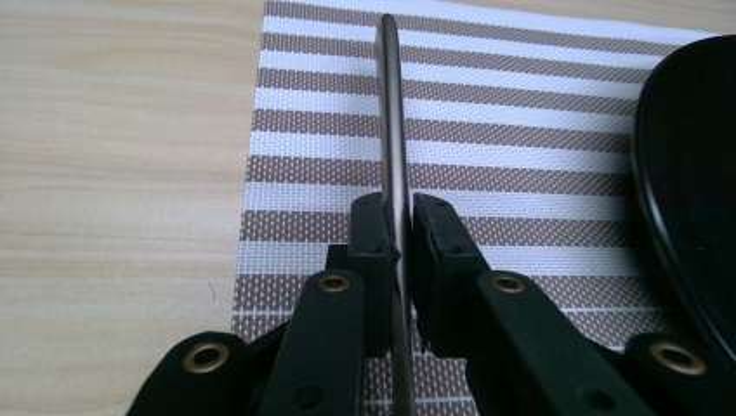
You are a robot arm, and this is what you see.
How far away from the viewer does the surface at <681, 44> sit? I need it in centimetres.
~21.2 centimetres
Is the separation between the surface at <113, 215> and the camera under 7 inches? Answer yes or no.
Yes
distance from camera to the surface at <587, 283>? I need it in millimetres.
~134 millimetres
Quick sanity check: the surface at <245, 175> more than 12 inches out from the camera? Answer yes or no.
No
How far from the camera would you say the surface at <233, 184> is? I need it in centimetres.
~13.4 centimetres
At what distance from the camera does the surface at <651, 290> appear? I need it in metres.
~0.136 metres
